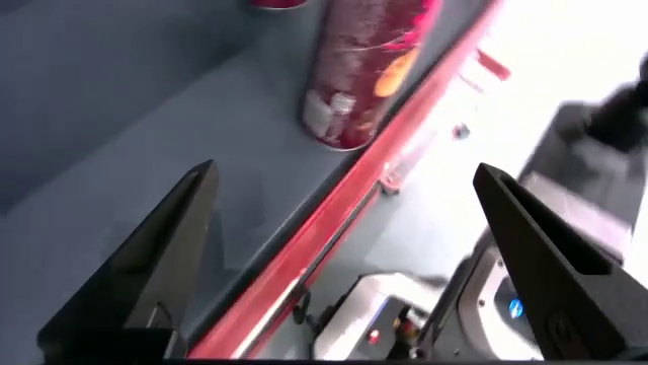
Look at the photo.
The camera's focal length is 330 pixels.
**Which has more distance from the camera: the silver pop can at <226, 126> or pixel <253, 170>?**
No silver pop can in view.

**How far away does pixel <109, 107> sit from the point where this was shot (mm)?**
251

